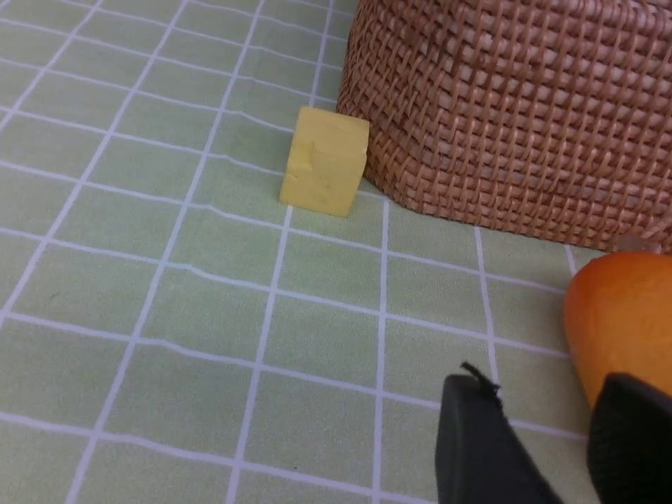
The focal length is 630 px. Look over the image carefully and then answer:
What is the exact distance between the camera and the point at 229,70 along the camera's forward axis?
38.4 centimetres

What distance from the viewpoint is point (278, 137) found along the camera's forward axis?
34.7 centimetres

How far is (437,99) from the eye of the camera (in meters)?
0.287

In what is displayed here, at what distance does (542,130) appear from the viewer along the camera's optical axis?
0.293 metres

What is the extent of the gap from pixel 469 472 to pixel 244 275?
0.648 ft

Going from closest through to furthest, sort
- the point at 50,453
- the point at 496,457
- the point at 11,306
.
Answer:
the point at 496,457 → the point at 50,453 → the point at 11,306

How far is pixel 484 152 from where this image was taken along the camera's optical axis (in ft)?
0.989

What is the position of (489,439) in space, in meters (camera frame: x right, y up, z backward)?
(0.022, -0.027, -0.091)

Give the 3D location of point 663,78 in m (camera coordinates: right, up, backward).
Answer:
(0.136, 0.072, -0.274)

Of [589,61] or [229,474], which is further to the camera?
[589,61]

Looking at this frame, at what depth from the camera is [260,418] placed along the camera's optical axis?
0.226 meters

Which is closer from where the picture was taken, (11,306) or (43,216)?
(11,306)

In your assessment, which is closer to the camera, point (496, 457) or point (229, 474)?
point (496, 457)

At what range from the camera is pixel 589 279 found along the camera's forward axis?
260mm

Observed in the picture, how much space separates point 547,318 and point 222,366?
15.2 cm

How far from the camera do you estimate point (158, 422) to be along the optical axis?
0.216 m

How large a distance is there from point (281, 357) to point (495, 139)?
14.2cm

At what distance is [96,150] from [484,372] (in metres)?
0.211

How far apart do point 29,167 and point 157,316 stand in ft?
0.352

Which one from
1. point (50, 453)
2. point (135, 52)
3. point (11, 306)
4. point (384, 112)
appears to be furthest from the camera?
point (135, 52)

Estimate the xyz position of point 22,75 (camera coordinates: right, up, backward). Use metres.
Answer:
(-0.171, 0.097, -0.339)

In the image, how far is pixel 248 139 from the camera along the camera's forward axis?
341 mm

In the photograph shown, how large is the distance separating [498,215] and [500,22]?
0.099 meters
